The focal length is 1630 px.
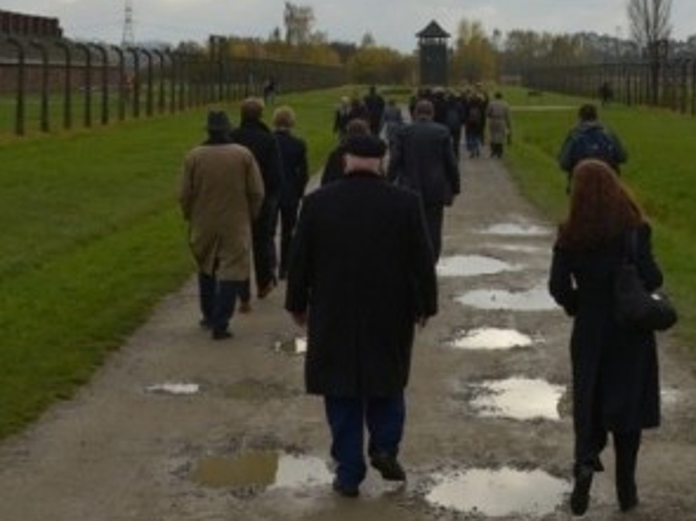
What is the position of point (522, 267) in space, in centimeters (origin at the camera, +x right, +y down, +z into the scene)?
(179, 7, 1666)

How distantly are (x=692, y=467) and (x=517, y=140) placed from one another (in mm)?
36507

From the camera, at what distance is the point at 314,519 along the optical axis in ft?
24.4

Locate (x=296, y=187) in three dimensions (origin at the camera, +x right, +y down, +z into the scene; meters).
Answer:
(-0.48, -0.68, 15.23)

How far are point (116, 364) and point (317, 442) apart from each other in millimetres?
2875

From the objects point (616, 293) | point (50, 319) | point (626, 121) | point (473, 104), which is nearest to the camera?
point (616, 293)

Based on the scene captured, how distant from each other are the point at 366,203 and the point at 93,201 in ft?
53.2

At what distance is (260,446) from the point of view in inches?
350

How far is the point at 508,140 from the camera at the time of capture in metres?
40.8

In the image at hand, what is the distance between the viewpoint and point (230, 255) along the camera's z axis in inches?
483

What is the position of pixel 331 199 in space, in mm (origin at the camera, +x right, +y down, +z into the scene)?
(-80, -305, 8105)

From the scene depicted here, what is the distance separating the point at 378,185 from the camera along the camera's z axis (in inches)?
320

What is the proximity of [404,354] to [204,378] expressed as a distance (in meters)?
3.13

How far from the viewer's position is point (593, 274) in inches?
299

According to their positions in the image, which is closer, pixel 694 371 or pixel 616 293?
pixel 616 293

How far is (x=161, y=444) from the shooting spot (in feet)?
29.3

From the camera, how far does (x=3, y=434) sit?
9.25 metres

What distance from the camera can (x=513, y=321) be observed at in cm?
1313

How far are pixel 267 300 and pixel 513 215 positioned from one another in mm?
8372

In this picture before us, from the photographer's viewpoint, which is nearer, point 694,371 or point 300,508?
point 300,508

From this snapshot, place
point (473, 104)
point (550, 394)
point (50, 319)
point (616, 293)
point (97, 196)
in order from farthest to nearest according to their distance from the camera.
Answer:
point (473, 104)
point (97, 196)
point (50, 319)
point (550, 394)
point (616, 293)

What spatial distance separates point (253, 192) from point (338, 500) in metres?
5.08
